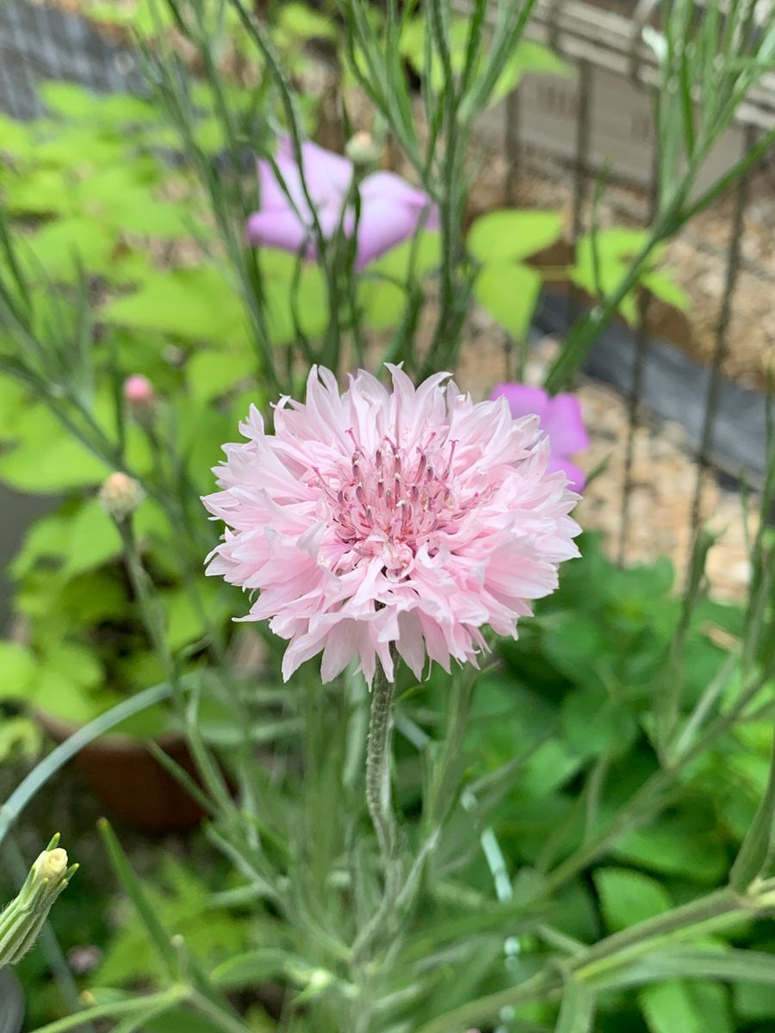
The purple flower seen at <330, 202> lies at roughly 31.4 centimetres from the camera.
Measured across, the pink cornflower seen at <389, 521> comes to 4.4 centimetres.
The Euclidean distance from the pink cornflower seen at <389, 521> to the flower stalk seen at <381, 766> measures 3.7 centimetres.
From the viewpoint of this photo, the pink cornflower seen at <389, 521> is 18.1 centimetres away.
